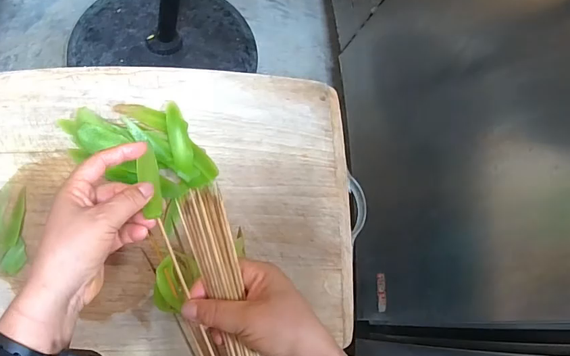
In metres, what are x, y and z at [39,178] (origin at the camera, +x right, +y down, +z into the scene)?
(-0.259, -0.008, 0.391)

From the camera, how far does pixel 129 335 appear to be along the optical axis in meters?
0.382

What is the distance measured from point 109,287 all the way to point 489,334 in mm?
435

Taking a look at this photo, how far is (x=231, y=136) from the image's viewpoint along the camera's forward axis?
48.2 cm

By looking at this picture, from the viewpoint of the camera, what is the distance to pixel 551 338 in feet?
1.169

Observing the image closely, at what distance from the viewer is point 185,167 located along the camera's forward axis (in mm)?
436

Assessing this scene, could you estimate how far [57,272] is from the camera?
23.9 cm

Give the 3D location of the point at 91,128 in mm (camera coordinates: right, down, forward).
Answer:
(-201, -59, 406)

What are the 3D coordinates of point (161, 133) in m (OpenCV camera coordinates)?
(-0.134, -0.052, 0.442)

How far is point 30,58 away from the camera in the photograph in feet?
2.583

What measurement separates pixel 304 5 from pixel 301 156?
75.3cm

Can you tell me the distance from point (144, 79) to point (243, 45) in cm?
50.8

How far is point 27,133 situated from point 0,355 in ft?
0.922

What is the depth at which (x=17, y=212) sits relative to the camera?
371 mm

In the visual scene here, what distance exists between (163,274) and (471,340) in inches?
14.79

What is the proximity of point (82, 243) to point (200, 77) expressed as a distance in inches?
11.33

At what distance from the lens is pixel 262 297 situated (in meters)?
0.300

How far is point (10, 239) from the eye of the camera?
1.169ft
